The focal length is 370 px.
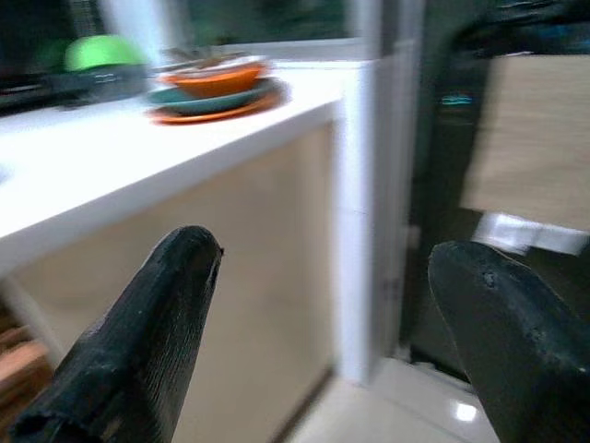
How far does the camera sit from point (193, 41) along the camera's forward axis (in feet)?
2.915

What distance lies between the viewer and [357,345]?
0.891 m

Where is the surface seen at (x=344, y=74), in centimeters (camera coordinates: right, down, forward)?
(8.0, -23.2, 60.6)

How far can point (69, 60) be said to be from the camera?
2.872ft

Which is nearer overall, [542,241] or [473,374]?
[473,374]

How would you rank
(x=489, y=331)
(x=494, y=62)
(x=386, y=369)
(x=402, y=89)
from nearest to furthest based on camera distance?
(x=489, y=331) < (x=494, y=62) < (x=402, y=89) < (x=386, y=369)

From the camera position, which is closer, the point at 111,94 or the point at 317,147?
the point at 317,147

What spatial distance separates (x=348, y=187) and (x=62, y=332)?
49.0cm

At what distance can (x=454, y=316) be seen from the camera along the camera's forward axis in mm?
88

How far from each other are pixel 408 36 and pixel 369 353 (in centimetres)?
68.0

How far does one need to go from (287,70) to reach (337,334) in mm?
597

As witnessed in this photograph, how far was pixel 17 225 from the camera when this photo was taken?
1.094 ft

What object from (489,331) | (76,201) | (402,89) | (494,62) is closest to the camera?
(489,331)

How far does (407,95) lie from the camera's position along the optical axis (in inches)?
27.41

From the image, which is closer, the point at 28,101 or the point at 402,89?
the point at 402,89

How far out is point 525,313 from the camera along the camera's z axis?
0.213 feet

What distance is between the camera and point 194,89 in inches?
22.39

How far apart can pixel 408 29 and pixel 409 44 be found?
0.024 m

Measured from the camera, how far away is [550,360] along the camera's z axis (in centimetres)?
5.9

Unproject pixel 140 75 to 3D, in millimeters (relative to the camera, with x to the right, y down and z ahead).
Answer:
(-367, -337, 884)

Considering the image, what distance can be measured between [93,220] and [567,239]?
0.704 m

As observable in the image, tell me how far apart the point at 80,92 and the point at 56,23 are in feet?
0.539

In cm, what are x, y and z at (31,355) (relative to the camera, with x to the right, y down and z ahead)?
(-26.6, 14.0, 37.6)
